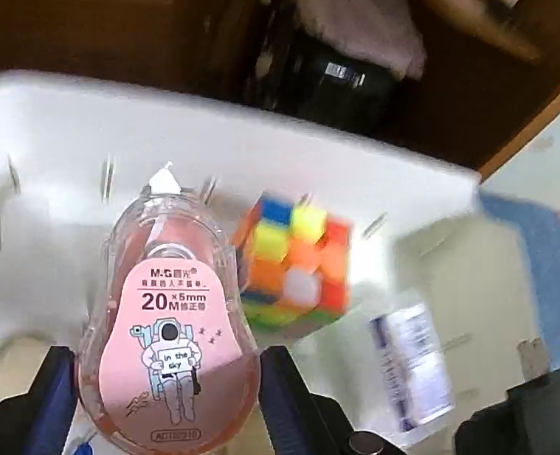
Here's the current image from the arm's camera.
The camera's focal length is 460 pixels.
Question: Can you tell how far point <409, 361> is from the camera? No need to be exact.
Answer: Roughly 25 centimetres

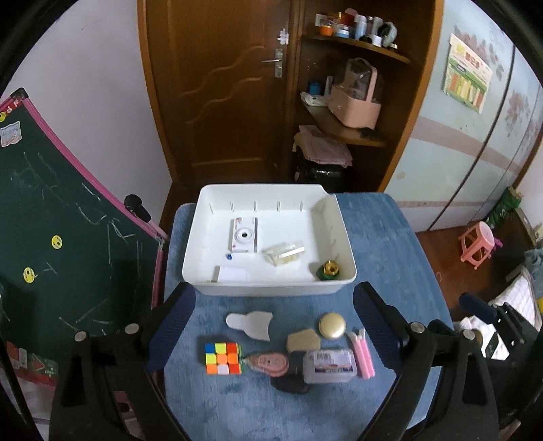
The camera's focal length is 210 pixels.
Question: Can you tell how far point <315, 211> is from the camera? No need to be exact.
Answer: Roughly 54 centimetres

